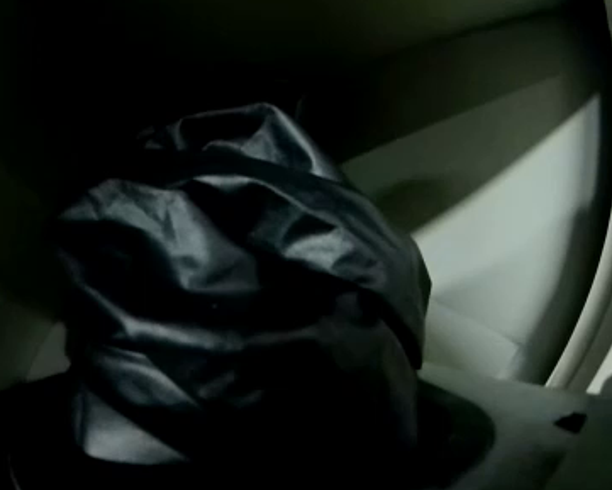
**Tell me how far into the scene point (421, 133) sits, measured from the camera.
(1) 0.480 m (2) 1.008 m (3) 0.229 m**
(3) 0.229 m

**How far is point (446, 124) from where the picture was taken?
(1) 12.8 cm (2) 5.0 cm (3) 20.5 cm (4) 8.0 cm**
(3) 20.5 cm

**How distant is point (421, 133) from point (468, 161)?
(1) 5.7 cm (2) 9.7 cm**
(1) 5.7 cm

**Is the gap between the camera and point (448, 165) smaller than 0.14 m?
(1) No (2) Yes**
(1) No

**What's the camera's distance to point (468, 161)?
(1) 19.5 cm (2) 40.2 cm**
(1) 19.5 cm

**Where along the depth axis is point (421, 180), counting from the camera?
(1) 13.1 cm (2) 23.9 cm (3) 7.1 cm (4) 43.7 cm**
(2) 23.9 cm

